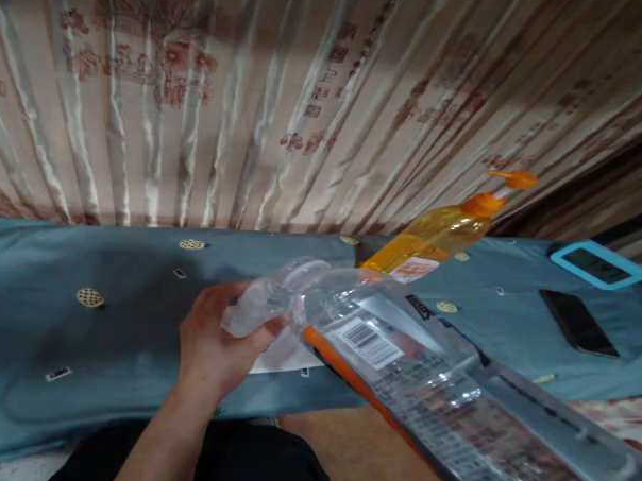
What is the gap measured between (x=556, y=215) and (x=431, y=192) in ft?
1.48

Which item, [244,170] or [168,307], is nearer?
[168,307]

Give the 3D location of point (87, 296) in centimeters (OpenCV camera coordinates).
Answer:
(-29.2, 9.2, 36.8)

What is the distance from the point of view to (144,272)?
43.2cm

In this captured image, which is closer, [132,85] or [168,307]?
[168,307]

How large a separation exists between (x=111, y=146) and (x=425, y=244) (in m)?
0.58

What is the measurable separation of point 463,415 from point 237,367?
15.7 cm

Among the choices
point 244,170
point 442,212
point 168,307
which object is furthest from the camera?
point 244,170

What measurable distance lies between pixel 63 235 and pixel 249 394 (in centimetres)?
37.6

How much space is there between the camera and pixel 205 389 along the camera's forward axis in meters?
0.24

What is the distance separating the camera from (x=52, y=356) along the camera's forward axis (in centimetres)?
30.2

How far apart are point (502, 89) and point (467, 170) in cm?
25.1

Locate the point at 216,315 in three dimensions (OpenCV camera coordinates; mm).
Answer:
(-88, 85, 271)

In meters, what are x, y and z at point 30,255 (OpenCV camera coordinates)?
(-0.381, 0.022, 0.373)

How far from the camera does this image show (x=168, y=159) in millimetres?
648

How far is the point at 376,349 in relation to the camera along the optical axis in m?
0.19

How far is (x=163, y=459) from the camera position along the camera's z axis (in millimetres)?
204

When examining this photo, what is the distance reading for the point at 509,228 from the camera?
1.41 metres

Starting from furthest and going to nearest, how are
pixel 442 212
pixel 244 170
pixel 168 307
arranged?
pixel 244 170
pixel 442 212
pixel 168 307

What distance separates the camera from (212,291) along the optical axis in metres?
0.29

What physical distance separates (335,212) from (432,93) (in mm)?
346

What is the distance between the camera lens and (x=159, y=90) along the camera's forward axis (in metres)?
0.54
